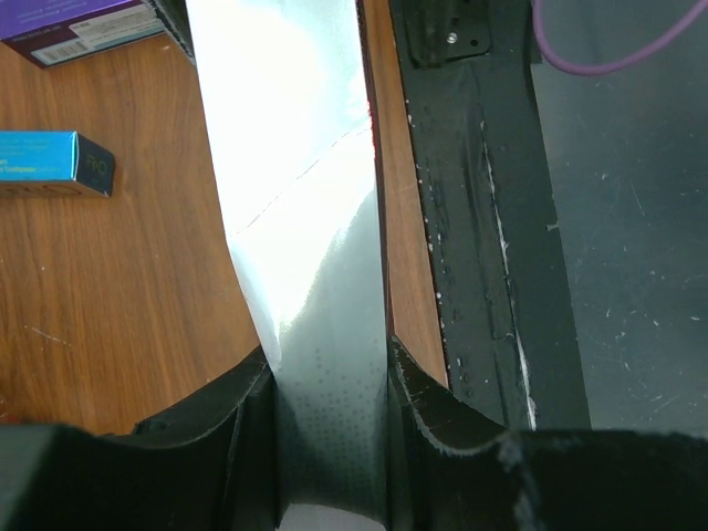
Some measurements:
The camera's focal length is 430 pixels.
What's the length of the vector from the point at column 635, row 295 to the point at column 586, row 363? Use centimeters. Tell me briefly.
7.0 centimeters
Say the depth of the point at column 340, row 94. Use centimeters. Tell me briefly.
About 10.4 centimeters from the camera.
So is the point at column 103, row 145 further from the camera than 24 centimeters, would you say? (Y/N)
Y
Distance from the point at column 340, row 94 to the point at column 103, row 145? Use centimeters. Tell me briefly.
Somewhere around 36.2 centimeters.
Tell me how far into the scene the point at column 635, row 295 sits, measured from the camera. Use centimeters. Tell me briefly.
35.7 centimeters, roughly.
